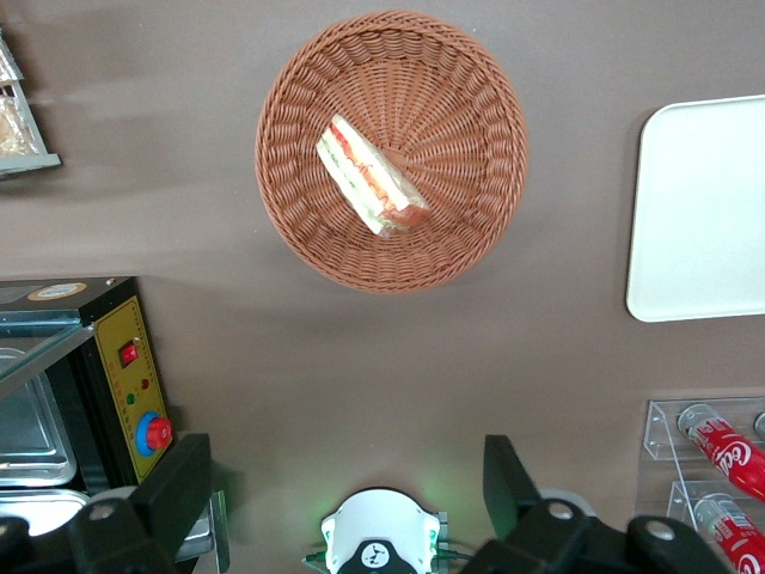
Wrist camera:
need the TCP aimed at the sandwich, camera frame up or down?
up

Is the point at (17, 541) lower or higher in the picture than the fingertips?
lower

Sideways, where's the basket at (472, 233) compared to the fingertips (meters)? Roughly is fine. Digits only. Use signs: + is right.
+0.12

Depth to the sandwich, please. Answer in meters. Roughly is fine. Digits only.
0.46

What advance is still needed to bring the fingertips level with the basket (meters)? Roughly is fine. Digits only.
0.39

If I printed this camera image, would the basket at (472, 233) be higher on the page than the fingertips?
yes

